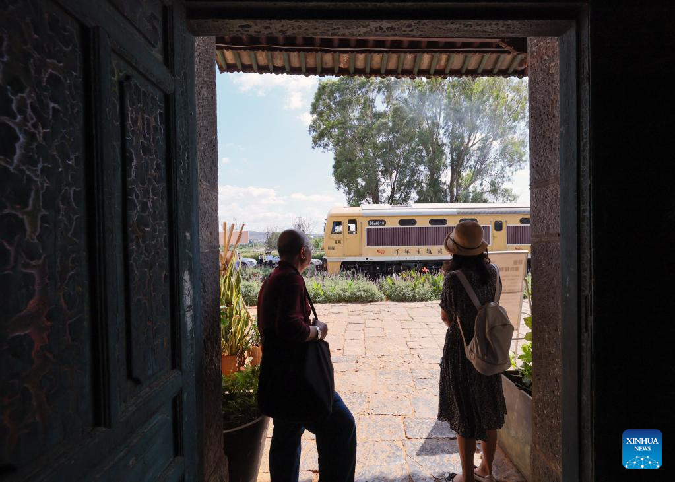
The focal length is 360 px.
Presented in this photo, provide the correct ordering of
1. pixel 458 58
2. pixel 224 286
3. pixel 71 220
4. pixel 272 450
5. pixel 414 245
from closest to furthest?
pixel 71 220 < pixel 272 450 < pixel 458 58 < pixel 224 286 < pixel 414 245

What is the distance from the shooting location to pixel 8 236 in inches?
23.8

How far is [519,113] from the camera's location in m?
19.0

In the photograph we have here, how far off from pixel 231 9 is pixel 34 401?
1.26 meters

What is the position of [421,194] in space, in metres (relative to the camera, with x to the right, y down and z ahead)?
(4.70, -2.59, 20.25)

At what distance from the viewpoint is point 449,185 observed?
20.2 metres

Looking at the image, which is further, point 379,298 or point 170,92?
point 379,298

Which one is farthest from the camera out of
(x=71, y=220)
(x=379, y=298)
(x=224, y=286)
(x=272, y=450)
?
(x=379, y=298)

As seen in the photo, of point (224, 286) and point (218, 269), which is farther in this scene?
point (224, 286)

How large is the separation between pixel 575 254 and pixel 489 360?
936mm

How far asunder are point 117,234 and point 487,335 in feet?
6.09

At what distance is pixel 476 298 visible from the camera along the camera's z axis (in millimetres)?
2092

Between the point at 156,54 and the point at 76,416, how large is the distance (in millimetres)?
989

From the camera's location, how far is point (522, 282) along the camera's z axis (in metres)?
3.87

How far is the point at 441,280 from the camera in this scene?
10.0 m

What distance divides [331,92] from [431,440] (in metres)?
19.7

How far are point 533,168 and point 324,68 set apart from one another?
1.97 metres

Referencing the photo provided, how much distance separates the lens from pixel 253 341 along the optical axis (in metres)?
4.00

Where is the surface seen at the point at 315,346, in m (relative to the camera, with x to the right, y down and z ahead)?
(-0.11, 0.51, 1.76)

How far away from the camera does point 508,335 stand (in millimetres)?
2045

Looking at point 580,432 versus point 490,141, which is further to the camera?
point 490,141

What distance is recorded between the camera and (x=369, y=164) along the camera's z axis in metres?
19.8

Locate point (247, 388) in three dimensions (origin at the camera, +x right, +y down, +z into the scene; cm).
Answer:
(-60, 98, 243)
